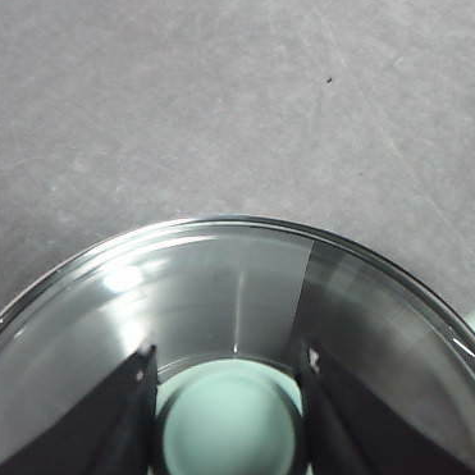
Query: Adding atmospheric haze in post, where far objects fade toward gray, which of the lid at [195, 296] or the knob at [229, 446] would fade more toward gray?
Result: the lid
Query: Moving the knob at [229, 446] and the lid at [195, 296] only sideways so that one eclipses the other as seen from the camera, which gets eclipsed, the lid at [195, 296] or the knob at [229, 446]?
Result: the lid
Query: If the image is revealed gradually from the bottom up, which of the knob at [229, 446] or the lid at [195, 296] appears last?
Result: the lid
